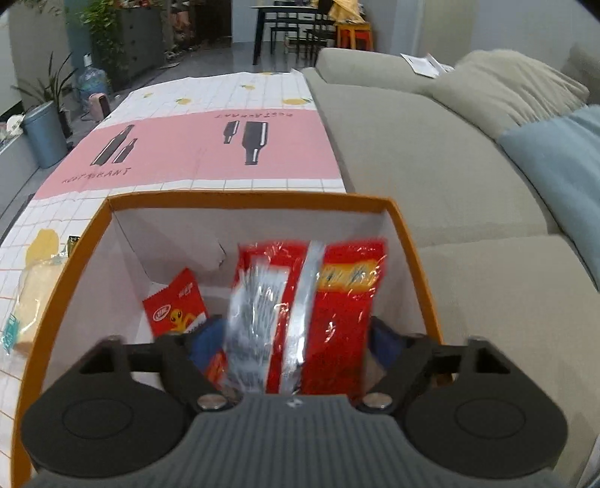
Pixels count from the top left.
What distance is the open orange box at (x=248, y=200) from the camera at? Answer in mm. A rough figure will do. Format: JSON
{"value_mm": 184}
Looking at this photo, what's the depth of point (x=158, y=233)? Answer in mm. A rough figure will do. Format: JSON
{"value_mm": 203}
Camera-to-smaller red sachet at (x=174, y=302) range? Answer in mm. A rough figure will do. Format: JSON
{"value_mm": 231}
For this photo, is point (x=342, y=39) or point (x=494, y=143) closer to the camera? Format: JSON
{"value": "point (x=494, y=143)"}
How far is point (x=125, y=228) from me, looking through this camera? Answer in mm. A rough figure will do. Format: JSON
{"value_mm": 195}
Depth to the red snack packet at (x=311, y=312), please. Answer in mm. A rough figure will do. Format: JSON
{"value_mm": 119}
